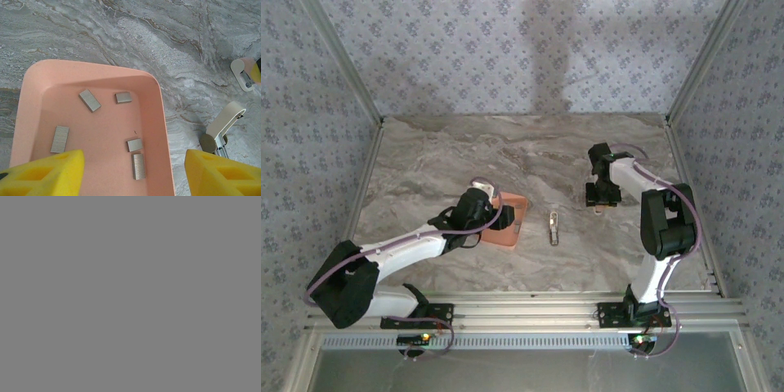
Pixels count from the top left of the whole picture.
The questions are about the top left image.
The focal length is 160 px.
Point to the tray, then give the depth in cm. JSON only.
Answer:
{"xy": [160, 98], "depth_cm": 17.6}

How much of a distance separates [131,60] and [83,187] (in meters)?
0.168

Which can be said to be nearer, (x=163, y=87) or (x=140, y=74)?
(x=140, y=74)

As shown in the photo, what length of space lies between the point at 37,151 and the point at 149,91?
5.23 inches

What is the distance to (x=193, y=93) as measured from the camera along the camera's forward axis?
0.259 meters

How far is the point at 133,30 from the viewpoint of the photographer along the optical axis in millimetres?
252

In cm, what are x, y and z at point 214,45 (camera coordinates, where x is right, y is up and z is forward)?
(16.7, 10.8, 32.4)

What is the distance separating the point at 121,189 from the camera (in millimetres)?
171

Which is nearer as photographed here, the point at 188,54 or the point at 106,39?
the point at 106,39

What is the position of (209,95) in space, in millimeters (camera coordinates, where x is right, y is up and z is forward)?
(132, 5, 272)

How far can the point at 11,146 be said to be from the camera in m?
0.148

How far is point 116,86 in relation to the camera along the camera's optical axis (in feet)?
0.650

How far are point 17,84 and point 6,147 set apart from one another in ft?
0.211

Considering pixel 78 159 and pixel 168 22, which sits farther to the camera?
pixel 168 22

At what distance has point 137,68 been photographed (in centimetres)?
23.2

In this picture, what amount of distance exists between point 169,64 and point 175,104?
6.7 cm

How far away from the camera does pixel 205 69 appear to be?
0.949 ft

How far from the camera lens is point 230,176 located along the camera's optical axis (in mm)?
69
